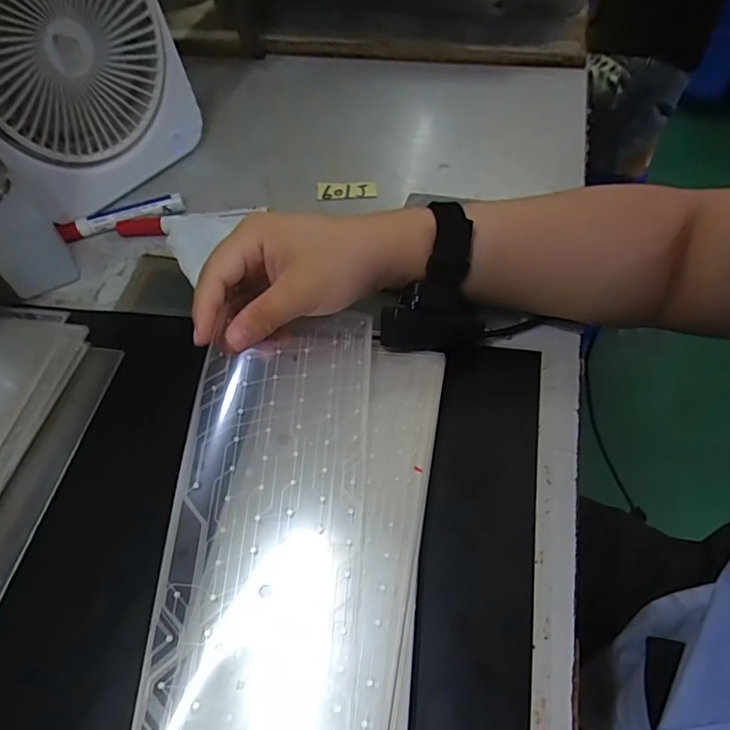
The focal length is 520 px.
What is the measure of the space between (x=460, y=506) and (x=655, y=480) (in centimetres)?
123.2

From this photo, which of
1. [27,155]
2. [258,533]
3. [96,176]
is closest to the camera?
[258,533]

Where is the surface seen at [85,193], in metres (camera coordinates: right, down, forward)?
(-0.262, -0.156, 0.510)

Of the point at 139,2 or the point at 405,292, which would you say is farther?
the point at 139,2

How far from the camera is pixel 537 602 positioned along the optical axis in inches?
11.35

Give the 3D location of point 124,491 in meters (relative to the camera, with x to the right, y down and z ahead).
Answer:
(-0.172, 0.092, 0.361)

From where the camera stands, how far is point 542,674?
26.5 centimetres

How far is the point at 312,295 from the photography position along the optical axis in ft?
1.107

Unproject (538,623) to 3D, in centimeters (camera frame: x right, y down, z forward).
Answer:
(10.0, 14.8, 28.1)

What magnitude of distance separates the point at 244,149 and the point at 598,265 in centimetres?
38.0

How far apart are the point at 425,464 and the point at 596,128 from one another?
1085 millimetres

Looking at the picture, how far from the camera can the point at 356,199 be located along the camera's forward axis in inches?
20.71

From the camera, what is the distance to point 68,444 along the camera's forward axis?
367 millimetres

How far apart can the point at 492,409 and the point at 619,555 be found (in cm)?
28.2

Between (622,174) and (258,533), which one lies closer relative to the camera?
(258,533)

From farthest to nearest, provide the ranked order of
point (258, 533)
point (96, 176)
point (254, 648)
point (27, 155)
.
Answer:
point (96, 176)
point (27, 155)
point (258, 533)
point (254, 648)

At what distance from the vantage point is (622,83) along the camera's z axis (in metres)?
1.121

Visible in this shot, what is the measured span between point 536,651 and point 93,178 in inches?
21.11

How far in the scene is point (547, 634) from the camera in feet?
0.909

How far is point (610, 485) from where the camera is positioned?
0.745 meters

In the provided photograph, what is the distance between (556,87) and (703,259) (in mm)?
363

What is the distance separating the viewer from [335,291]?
1.132 ft

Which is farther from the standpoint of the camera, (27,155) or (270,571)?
(27,155)
